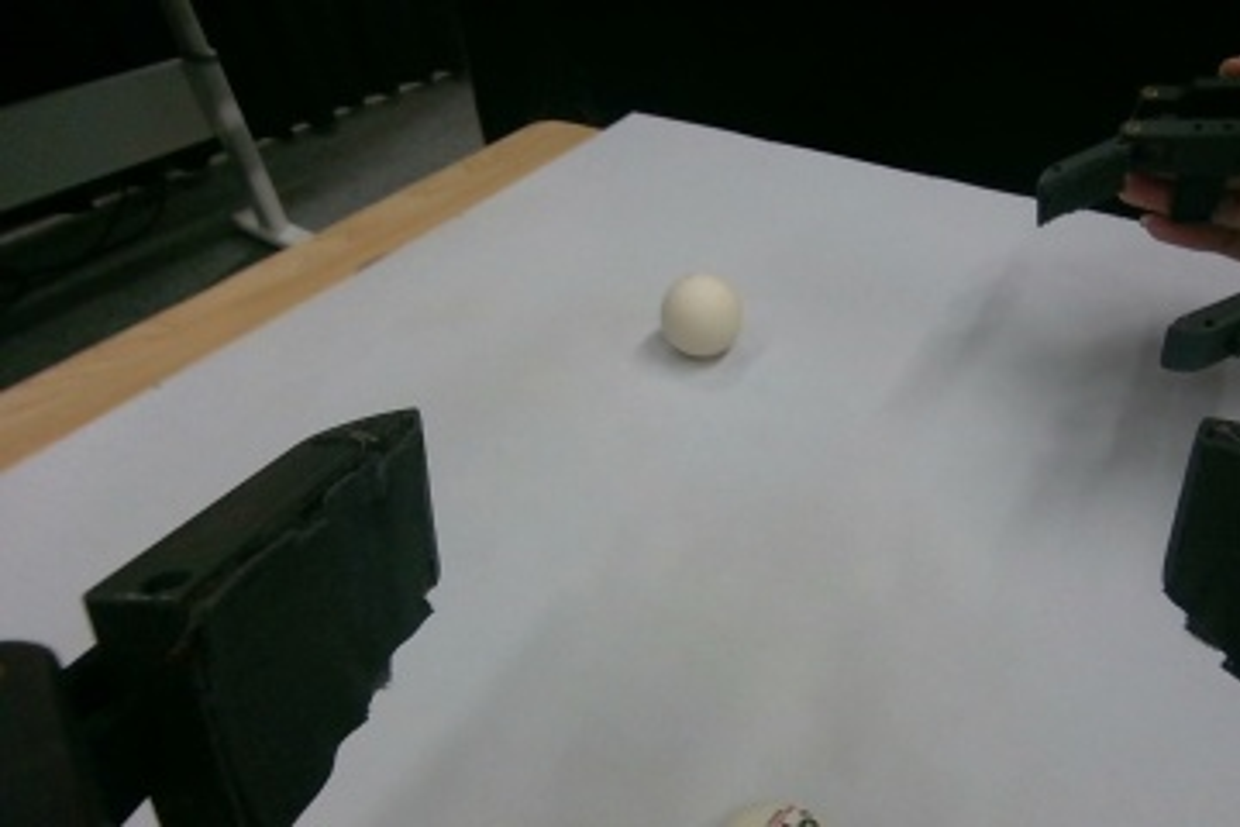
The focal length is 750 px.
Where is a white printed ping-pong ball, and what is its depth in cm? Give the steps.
Location: (697, 311)
Endpoints: (702, 273), (702, 356)
Apparent size = 356 - 273 = 83 px
Real size ≈ 3.9 cm
Depth = focal length * real size / apparent size = 750 * 3.9 / 83 = 35.2 cm
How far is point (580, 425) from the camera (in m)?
0.338
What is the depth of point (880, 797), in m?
0.221
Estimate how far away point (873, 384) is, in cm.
36.0
